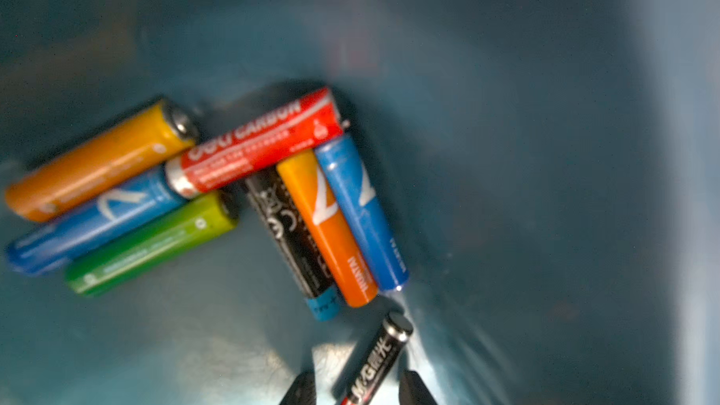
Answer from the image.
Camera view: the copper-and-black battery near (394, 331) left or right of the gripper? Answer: right
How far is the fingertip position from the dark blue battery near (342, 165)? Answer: 7.3cm
